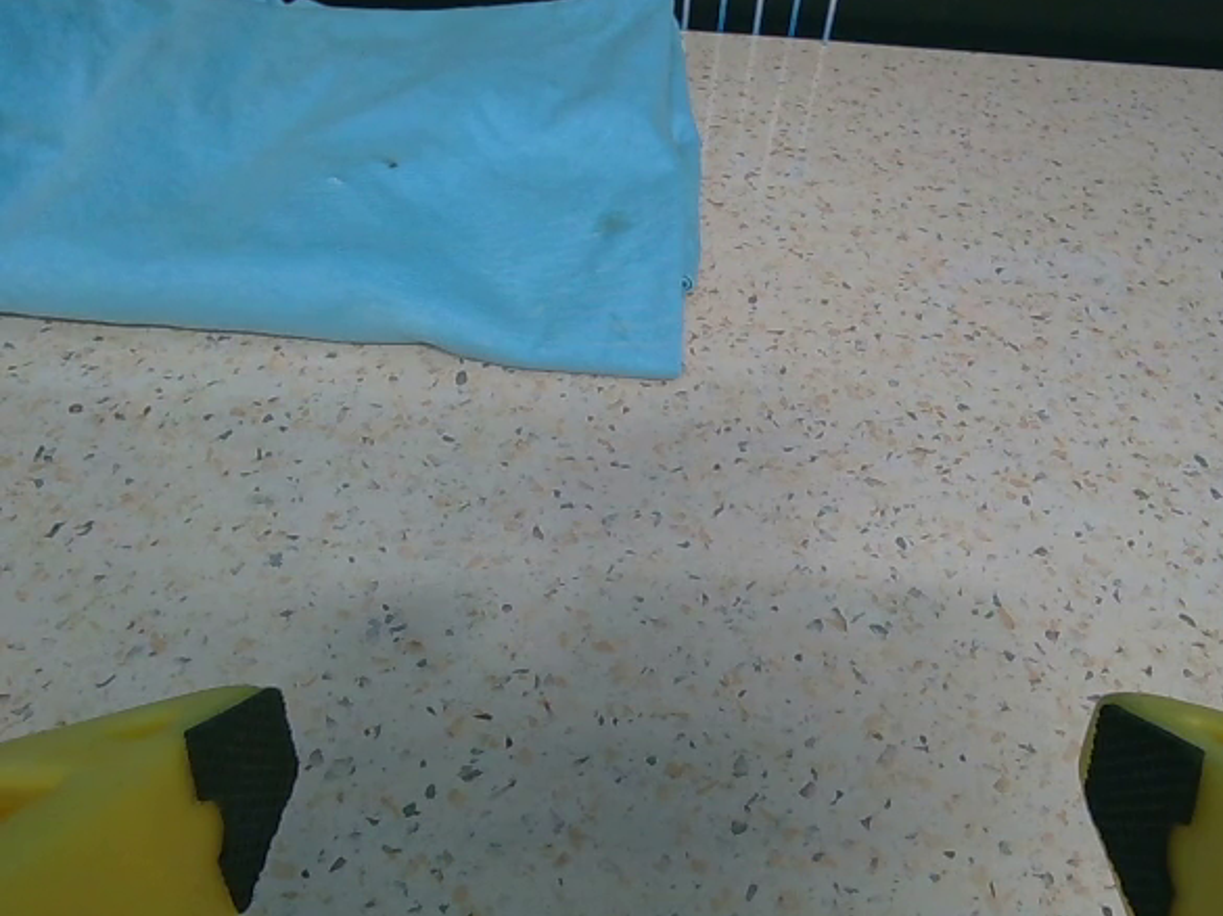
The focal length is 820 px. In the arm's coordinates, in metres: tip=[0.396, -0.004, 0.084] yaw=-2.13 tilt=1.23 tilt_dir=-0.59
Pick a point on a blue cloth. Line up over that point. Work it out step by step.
Blue cloth: at (467, 180)
Where the gripper would land: (641, 902)
Offset right in the picture ≈ -0.065 m
Offset up in the picture ≈ 0.193 m
Picture right, in the arm's axes = (cos(yaw), sin(yaw)) = (cos(-2.13), sin(-2.13)) = (-0.531, -0.848)
Picture up, in the arm's axes = (-sin(yaw), cos(yaw)) = (0.848, -0.531)
Move = offset right × picture right + offset up × picture up = -0.065 × (-0.531, -0.848) + 0.193 × (0.848, -0.531) = (0.198, -0.047) m
Goal = tip + move = (0.396, -0.004) + (0.198, -0.047) = (0.594, -0.051) m
Distance to move = √(0.198² + (-0.047)²) = 0.204 m
Lined up to begin with (within 0.02 m)? 0.204 ≥ 0.02, so no
